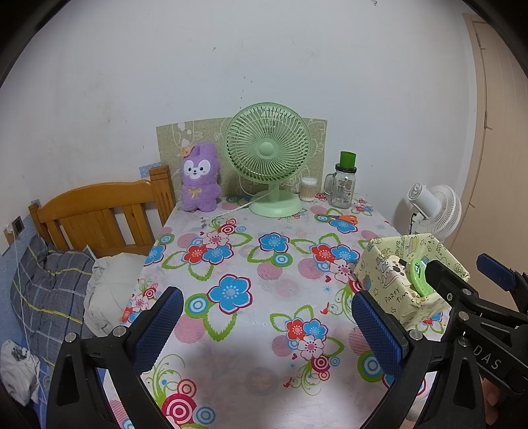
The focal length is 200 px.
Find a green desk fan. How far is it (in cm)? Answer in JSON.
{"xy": [268, 142], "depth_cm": 43.5}
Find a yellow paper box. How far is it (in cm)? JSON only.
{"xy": [398, 300], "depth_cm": 24.0}
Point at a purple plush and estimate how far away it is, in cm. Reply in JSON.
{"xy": [200, 166], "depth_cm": 58.0}
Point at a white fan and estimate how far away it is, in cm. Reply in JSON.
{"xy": [439, 204], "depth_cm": 64.1}
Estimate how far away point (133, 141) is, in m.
0.553
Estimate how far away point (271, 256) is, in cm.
45.0
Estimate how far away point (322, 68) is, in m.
0.507
